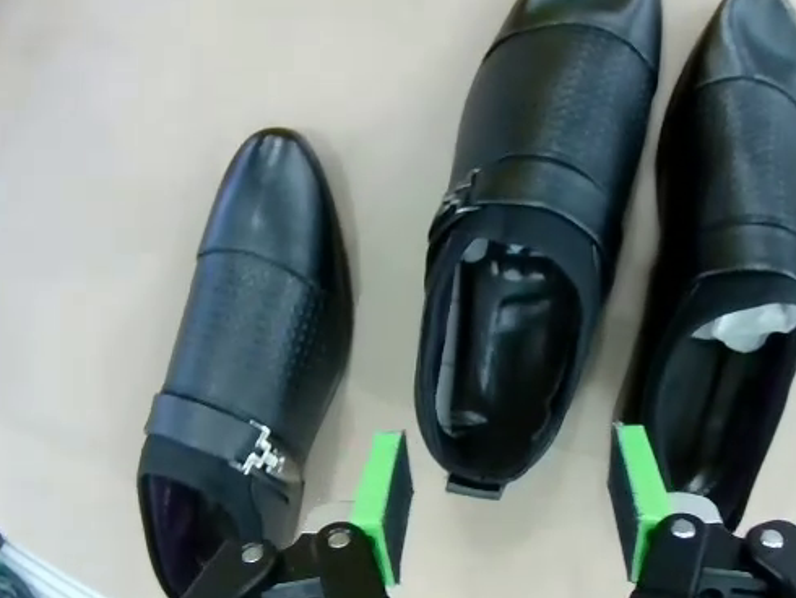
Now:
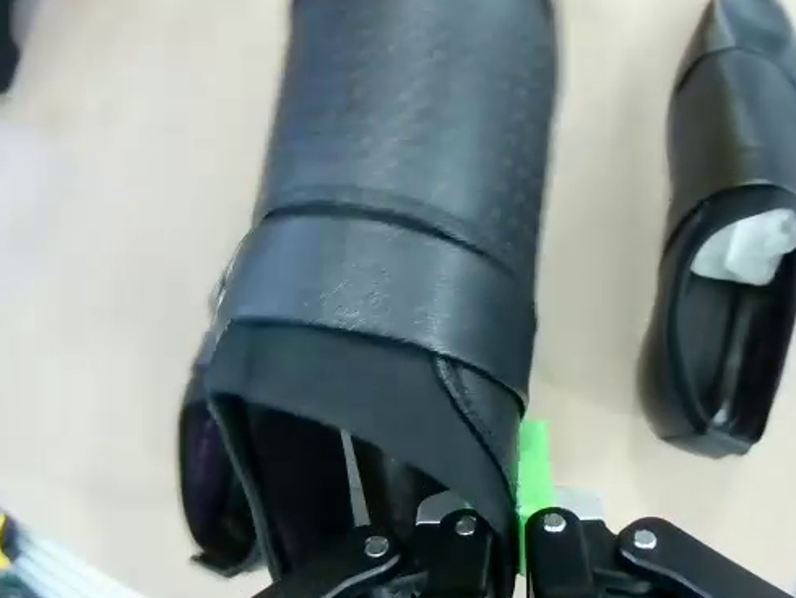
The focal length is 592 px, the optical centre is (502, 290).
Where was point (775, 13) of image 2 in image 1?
[791, 33]
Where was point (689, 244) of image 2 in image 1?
[674, 326]
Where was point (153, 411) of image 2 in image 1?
[118, 438]
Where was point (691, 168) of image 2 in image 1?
[683, 228]
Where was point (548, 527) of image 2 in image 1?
on the gripper
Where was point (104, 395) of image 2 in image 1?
[69, 419]
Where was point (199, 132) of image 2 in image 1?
[142, 149]
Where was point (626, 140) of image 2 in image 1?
hidden
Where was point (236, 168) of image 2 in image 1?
[183, 190]
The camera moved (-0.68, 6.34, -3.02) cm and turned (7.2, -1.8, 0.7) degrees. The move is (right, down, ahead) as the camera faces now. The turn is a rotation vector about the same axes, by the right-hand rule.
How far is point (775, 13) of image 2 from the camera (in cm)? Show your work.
Match in image 1: (791, 33)
Lens distortion: too large to triangulate
Depth ≈ 30.1 cm
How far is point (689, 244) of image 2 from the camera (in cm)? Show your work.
Match in image 1: (674, 326)
Lens distortion: small
With the camera's turn undone = (674, 326) rotated by (-7.2, 1.8, -0.7) degrees = (698, 400)
Shift in y = 400 - 244 = 156 px
Pixels from centre = 400 - 290 = 110 px
Depth = (focal length × move down - pixels from centre × move ahead) / shift = (592 × 6.34 - 110 × (-3.02)) / 156 = (3753.28 - (-332.2)) / 156 = 4085.48 / 156 = 26.2 cm
